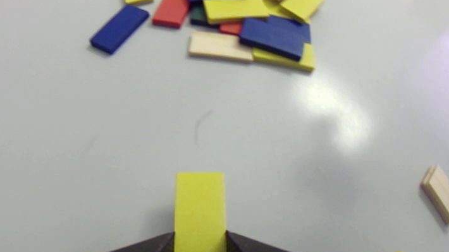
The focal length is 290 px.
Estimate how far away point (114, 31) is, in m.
0.174
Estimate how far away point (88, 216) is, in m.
0.143
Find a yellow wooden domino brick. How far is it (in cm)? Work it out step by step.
Pixel: (198, 186)
Opposite edges: (174, 221), (225, 221)
Apparent size = 225 − 174 = 51 px
Actual size ≈ 2.5 cm
Depth = focal length × actual size ÷ apparent size = 290 × 2.5 ÷ 51 = 14.2 cm
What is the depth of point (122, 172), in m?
0.150
